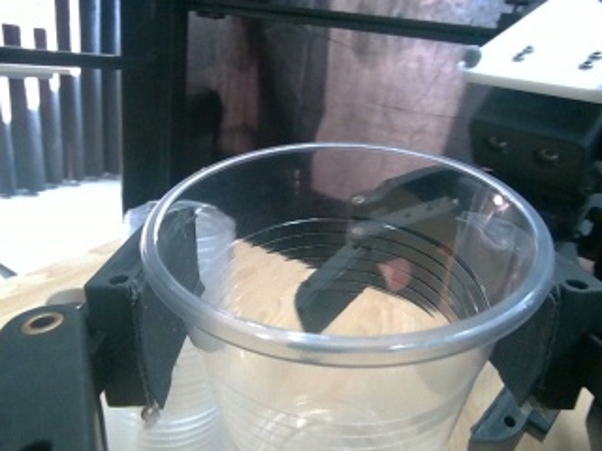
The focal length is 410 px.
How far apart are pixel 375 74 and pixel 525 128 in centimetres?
122.7

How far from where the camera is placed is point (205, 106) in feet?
5.005

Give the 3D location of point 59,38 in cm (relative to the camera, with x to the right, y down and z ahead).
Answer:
(-117.6, -91.2, 193.8)

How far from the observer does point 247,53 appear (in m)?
1.450

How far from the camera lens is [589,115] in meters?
0.162

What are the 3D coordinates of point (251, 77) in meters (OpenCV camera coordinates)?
(-0.180, -0.533, 1.470)

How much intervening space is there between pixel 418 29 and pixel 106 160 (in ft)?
6.594

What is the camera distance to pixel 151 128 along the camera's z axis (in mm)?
1412

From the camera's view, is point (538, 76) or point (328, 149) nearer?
point (328, 149)

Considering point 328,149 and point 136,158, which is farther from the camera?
point 136,158

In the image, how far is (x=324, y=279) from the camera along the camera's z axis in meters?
0.153

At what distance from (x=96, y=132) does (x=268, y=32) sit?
4.533 feet

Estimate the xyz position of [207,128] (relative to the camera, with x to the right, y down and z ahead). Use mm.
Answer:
(-359, -373, 1565)

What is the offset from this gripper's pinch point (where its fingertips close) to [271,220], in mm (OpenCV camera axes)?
(-16, -9, 24)

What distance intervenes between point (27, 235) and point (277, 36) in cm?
131.3

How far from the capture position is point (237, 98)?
1512 millimetres

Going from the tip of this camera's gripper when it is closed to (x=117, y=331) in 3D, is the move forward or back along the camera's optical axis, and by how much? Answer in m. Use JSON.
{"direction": "back", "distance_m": 0.042}

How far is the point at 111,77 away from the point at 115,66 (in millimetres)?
1174

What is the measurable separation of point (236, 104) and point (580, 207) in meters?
1.459

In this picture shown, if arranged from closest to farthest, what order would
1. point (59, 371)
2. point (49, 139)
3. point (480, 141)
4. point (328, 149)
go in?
point (59, 371) < point (328, 149) < point (480, 141) < point (49, 139)

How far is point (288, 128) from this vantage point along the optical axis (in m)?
1.467

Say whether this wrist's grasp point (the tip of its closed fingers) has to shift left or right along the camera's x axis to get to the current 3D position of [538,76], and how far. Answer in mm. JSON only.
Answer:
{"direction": "right", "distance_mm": 88}

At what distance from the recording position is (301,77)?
139.6 centimetres

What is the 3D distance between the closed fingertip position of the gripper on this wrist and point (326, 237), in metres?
0.033

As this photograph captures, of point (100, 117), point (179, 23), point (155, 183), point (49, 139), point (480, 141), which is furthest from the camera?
point (100, 117)

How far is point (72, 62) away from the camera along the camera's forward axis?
112.5cm

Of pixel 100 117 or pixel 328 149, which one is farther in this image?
pixel 100 117
